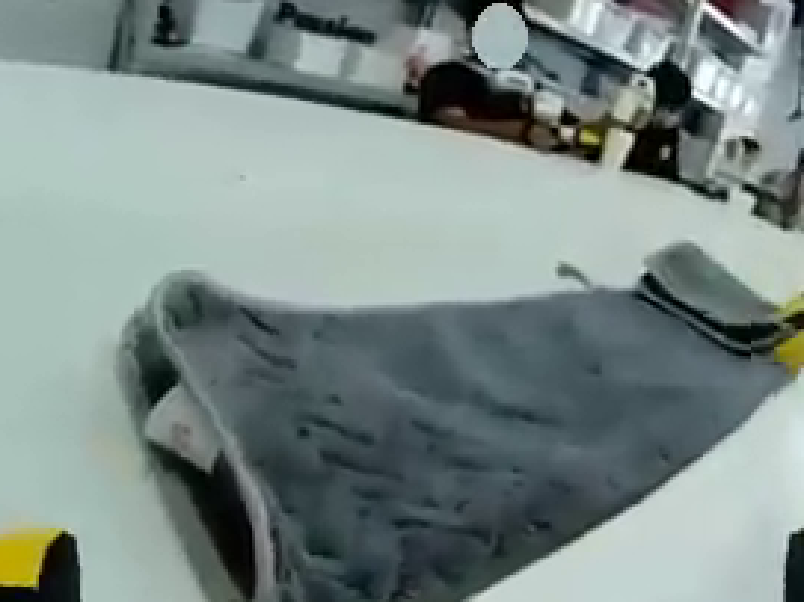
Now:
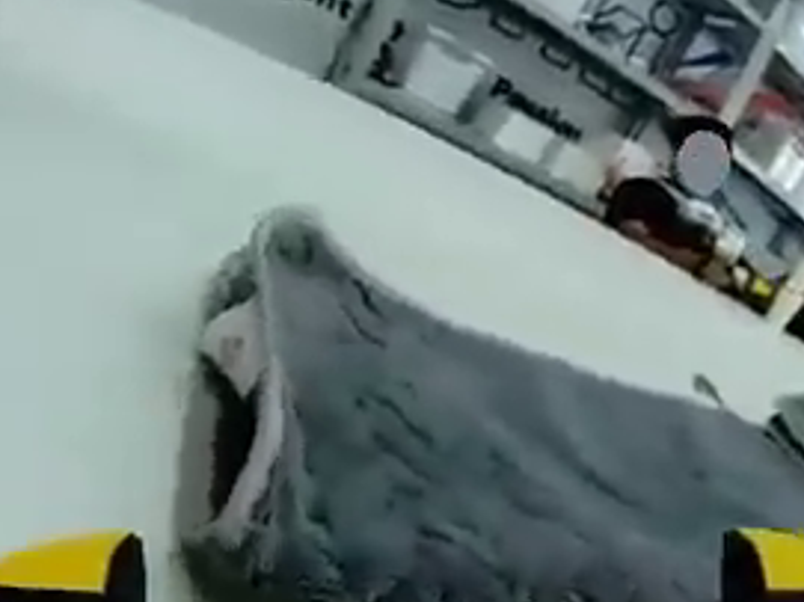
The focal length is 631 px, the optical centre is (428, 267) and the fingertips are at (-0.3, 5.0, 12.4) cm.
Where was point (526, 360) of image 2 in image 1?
[417, 319]
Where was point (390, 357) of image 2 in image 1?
[303, 373]
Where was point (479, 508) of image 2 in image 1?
[435, 484]
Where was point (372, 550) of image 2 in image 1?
[375, 561]
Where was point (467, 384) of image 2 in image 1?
[373, 366]
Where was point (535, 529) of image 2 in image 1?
[483, 481]
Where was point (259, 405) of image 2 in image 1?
[237, 486]
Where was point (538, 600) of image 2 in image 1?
[505, 542]
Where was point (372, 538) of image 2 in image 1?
[370, 551]
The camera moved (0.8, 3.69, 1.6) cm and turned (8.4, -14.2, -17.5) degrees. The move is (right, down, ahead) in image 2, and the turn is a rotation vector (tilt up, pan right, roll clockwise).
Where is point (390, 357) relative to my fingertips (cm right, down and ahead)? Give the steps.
Same point in image 1: (303, 373)
Lens distortion: small
Corrected for the turn = (303, 373) rotated by (-8.4, 14.2, 17.5) degrees = (417, 447)
Shift in y = 447 - 357 = 90 px
Pixels from centre = 447 - 267 = 180 px
Depth = (focal length · move down - pixels from centre · move ahead) / shift = (631 · 3.69 - 180 · 1.6) / 90 = (2328.39 - 288) / 90 = 2040.39 / 90 = 22.7 cm
Right of the camera = (x - centre x) · depth / focal length = (390 - 428) · 22.7 / 631 = -1.4 cm
Down from the camera = (y - centre y) · depth / focal length = (357 - 267) · 22.7 / 631 = 3.2 cm
From the fingertips = (right, down, depth) - fingertips = (-1.4, 3.2, 22.7) - (-0.3, 5.0, 12.4) = (-1.1, -1.8, 10.3) cm
Between the fingers? no
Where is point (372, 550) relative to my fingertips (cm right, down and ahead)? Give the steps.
Same point in image 1: (375, 561)
Lens distortion: large, but it has little effect on this depth
Corrected for the turn = (375, 561) rotated by (-8.4, 14.2, 17.5) degrees = (424, 670)
Shift in y = 670 - 550 = 120 px
Pixels from centre = 670 - 267 = 403 px
Depth = (focal length · move down - pixels from centre · move ahead) / shift = (631 · 3.69 - 403 · 1.6) / 120 = (2328.39 - 644.8) / 120 = 1683.59 / 120 = 14.0 cm
Right of the camera ≈ -1.4 cm
Down from the camera ≈ 6.8 cm
From the fingertips = (right, down, depth) - fingertips = (-1.4, 6.8, 14.0) - (-0.3, 5.0, 12.4) = (-1.1, 1.8, 1.6) cm
Between the fingers? no
